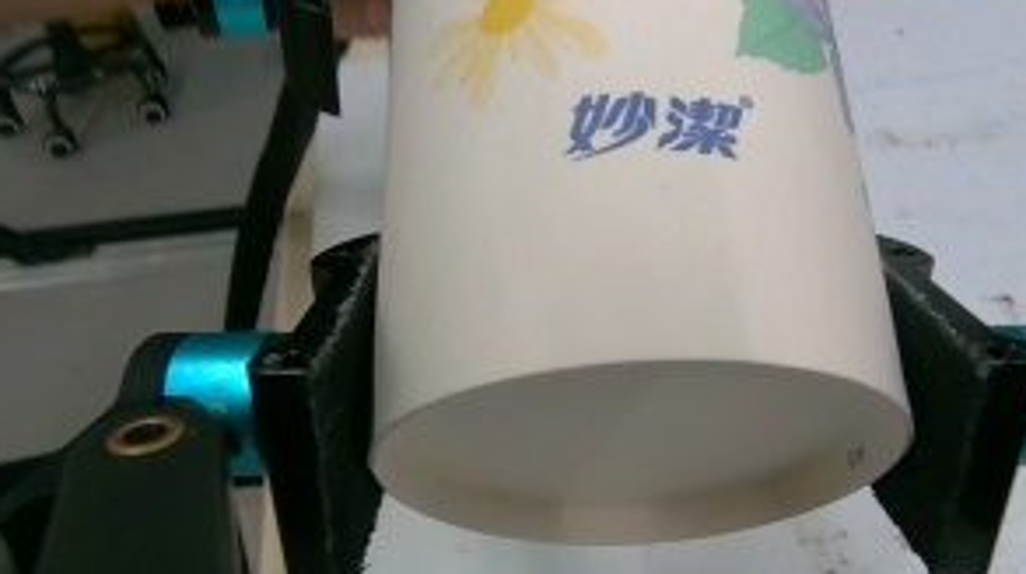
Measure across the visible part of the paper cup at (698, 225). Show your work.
Actual size ≈ 5.4 cm
Edge pixels: (386, 225), (870, 225)
Size in pixels = 870 − 386 = 484 px
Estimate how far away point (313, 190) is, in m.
0.369
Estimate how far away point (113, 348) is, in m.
1.330
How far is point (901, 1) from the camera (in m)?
0.499
